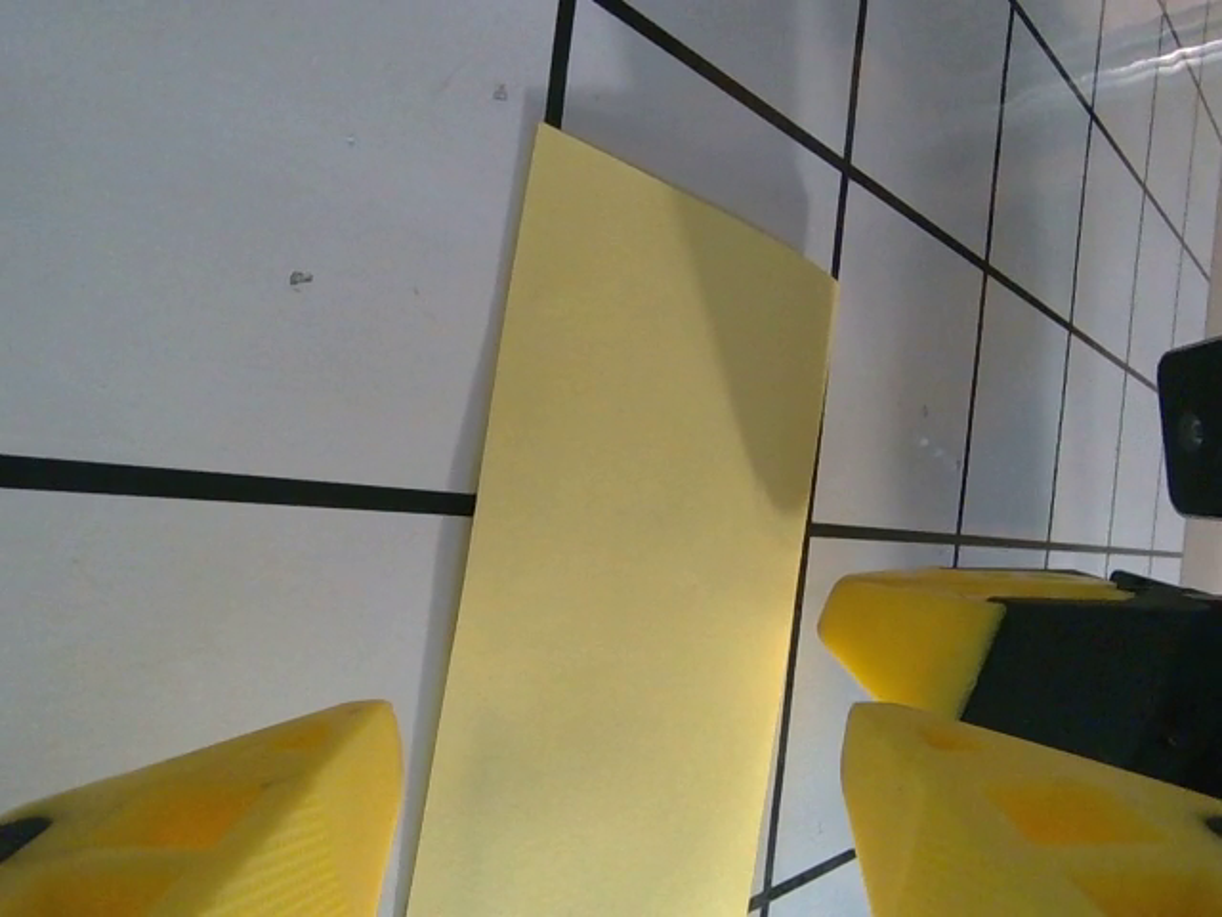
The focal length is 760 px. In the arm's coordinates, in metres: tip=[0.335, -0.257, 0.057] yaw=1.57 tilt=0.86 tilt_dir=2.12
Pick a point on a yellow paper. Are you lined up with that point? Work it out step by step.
Yellow paper: at (617, 663)
Spot straight below the gripper: (420, 653)
Gap right in the picture ≈ 0.046 m
Gap up in the picture ≈ -0.012 m
Picture right, in the arm's axes = (cos(yaw), sin(yaw)) = (cos(1.57), sin(1.57)) = (0.001, 1.000)
Picture up, in the arm's axes = (-sin(yaw), cos(yaw)) = (-1.000, 0.001)
Move = gap right · picture right + gap up · picture up = 0.046 · (0.001, 1.000) + (-0.012) · (-1.000, 0.001) = (0.012, 0.046) m
Goal = tip + move = (0.335, -0.257) + (0.012, 0.046) = (0.347, -0.211) m
Length of the move = √(0.012² + 0.046²) = 0.048 m
Lined up (within 0.02 m)? 0.048 ≥ 0.02, so no
